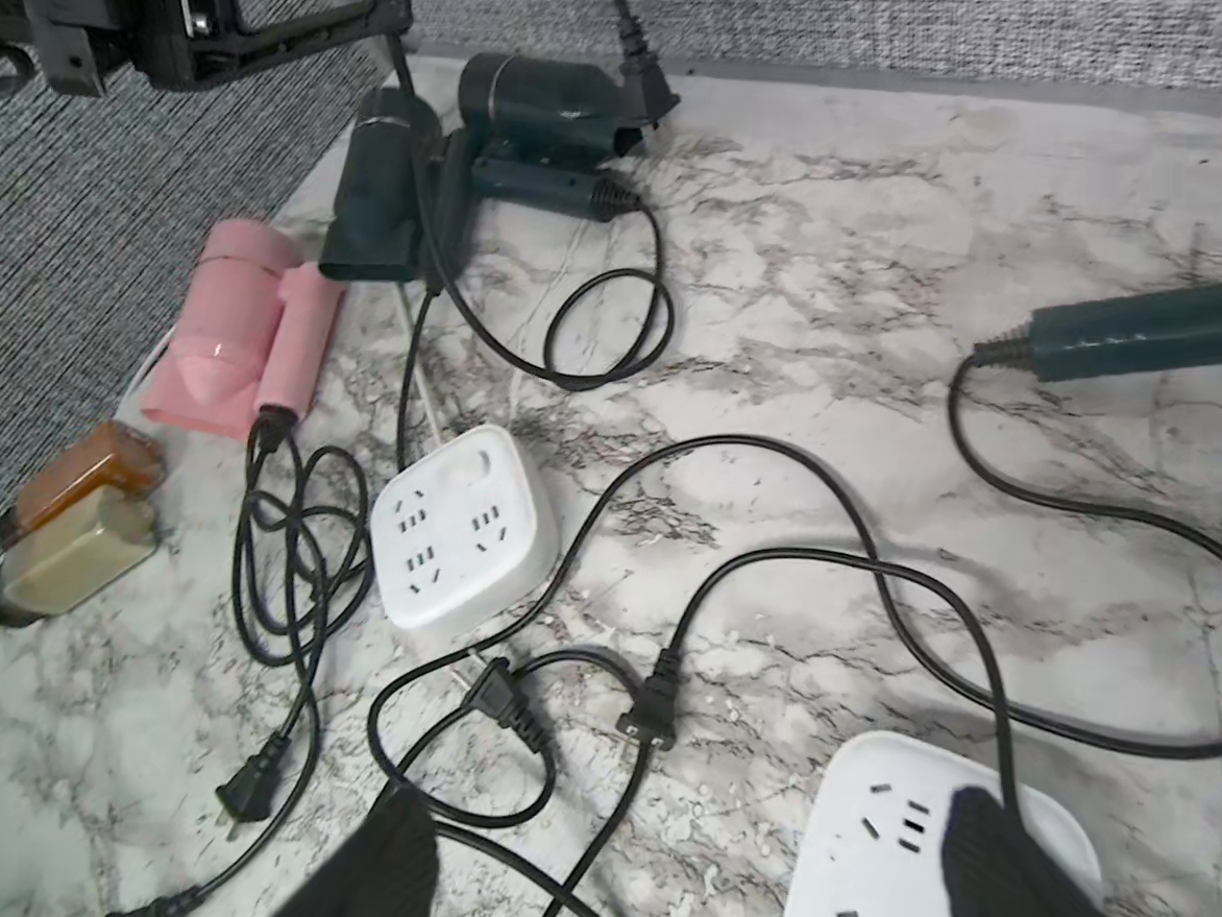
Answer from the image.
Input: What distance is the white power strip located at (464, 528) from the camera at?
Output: The z-distance from the camera to the white power strip located at (464, 528) is 392mm.
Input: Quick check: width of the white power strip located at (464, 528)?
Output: Edge to edge, the white power strip located at (464, 528) spans 108mm.
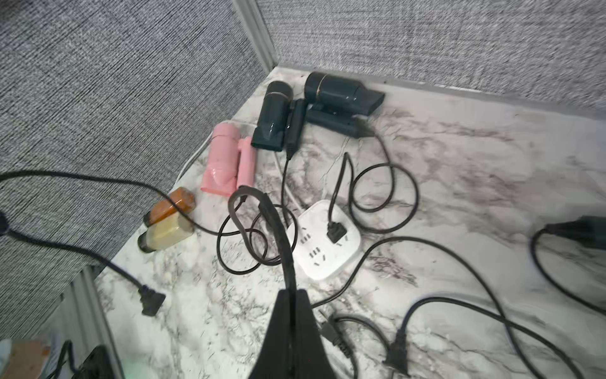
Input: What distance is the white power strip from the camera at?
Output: The z-distance from the camera to the white power strip is 314mm.
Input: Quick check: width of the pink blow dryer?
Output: Edge to edge, the pink blow dryer spans 100mm.
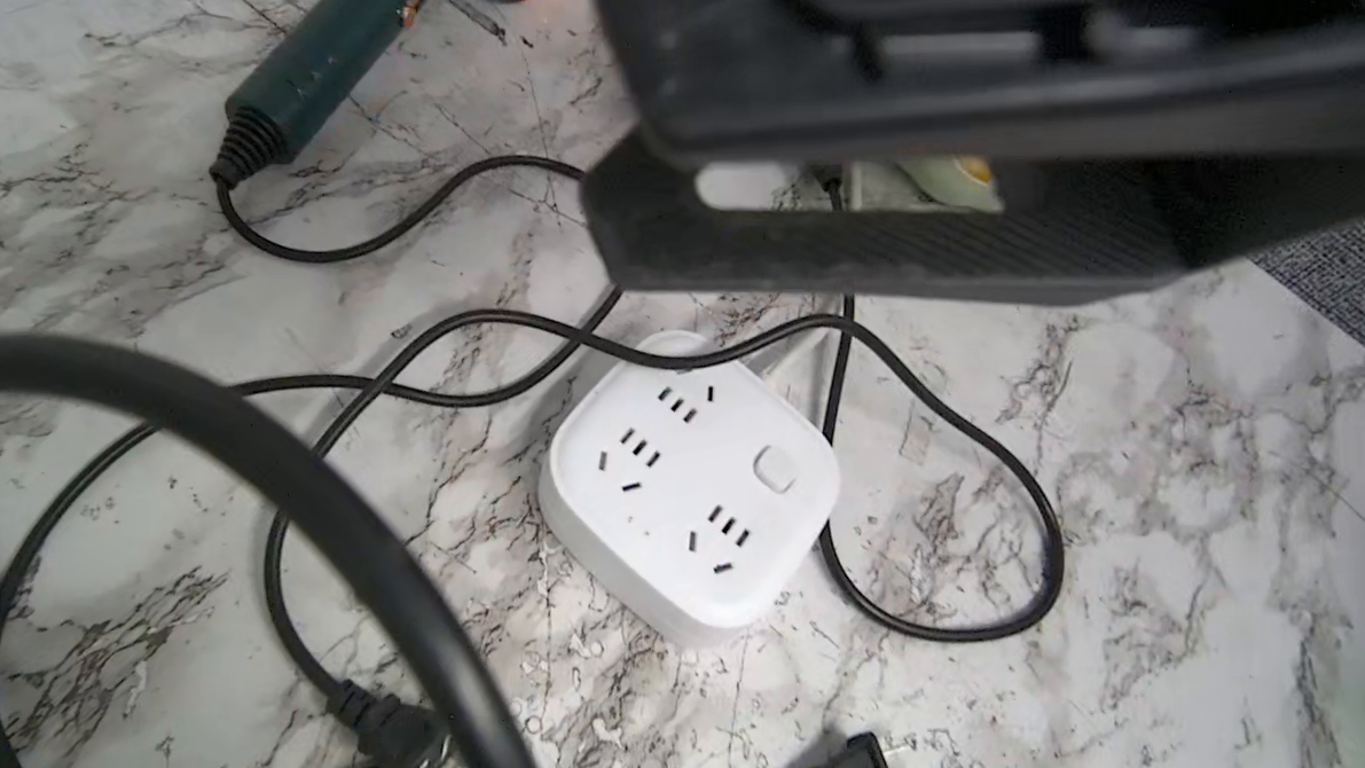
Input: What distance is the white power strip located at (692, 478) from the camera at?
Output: The z-distance from the camera to the white power strip located at (692, 478) is 278mm.
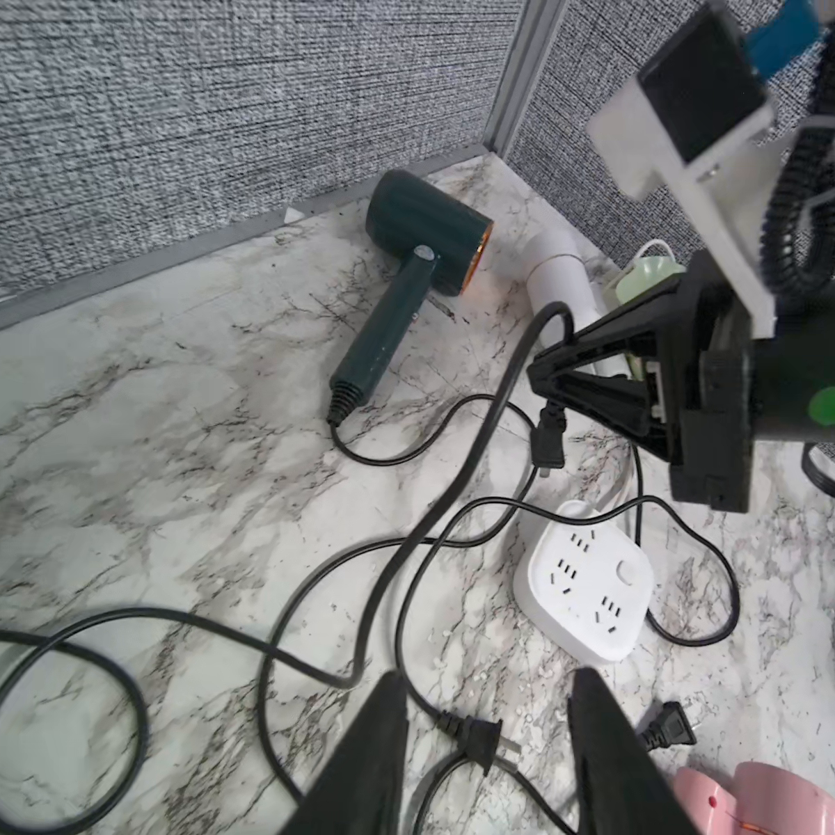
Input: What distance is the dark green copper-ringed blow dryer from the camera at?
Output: The z-distance from the camera to the dark green copper-ringed blow dryer is 428mm.
